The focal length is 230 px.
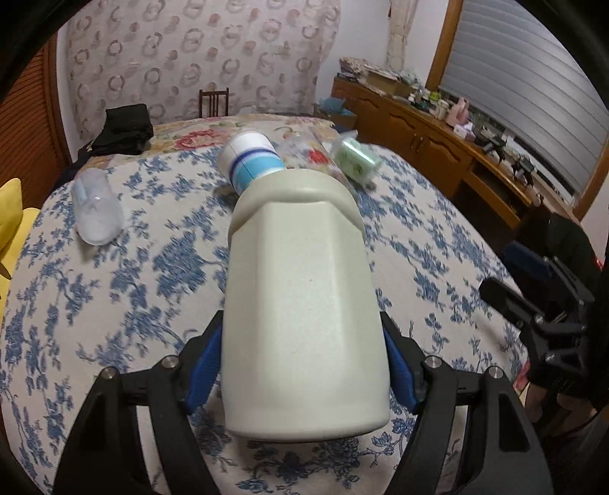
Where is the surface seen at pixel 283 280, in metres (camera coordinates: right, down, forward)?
(-0.008, 0.011, 0.092)

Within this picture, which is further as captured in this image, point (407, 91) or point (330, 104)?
point (330, 104)

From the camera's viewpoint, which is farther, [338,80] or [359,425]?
[338,80]

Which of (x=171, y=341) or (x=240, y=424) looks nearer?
(x=240, y=424)

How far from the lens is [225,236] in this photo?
0.210m

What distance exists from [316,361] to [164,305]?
13.8 cm

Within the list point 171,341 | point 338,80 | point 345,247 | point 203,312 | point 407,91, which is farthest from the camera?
point 338,80

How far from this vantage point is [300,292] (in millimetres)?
90

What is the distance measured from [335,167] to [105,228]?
242mm

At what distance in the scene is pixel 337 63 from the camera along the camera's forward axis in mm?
1609

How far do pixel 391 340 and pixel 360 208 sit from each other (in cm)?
21.1

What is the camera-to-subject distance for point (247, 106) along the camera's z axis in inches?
65.44

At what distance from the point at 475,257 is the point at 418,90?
1.758 m

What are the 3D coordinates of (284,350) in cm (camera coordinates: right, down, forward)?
(-0.6, 3.3, 7.6)

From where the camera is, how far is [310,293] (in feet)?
0.295

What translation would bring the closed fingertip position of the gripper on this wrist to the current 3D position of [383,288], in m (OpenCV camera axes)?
(0.073, -0.003, 0.072)

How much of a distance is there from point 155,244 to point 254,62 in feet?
6.341

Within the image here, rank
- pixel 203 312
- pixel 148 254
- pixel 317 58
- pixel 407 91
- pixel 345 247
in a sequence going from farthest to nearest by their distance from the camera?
pixel 317 58, pixel 407 91, pixel 148 254, pixel 203 312, pixel 345 247

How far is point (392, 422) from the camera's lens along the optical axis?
0.125 meters

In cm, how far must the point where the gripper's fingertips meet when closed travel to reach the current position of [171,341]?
9.7

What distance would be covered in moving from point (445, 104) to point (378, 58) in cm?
94.1

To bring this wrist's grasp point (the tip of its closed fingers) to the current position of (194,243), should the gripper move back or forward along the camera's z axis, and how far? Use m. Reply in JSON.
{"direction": "forward", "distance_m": 0.068}

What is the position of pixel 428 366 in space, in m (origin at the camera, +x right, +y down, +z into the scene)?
(0.045, 0.041, 0.069)

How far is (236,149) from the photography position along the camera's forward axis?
8.38 inches

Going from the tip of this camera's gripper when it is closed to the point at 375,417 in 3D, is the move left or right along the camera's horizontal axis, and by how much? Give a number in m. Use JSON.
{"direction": "right", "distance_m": 0.026}

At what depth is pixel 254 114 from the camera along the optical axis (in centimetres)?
120.3

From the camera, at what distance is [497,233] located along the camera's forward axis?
962mm
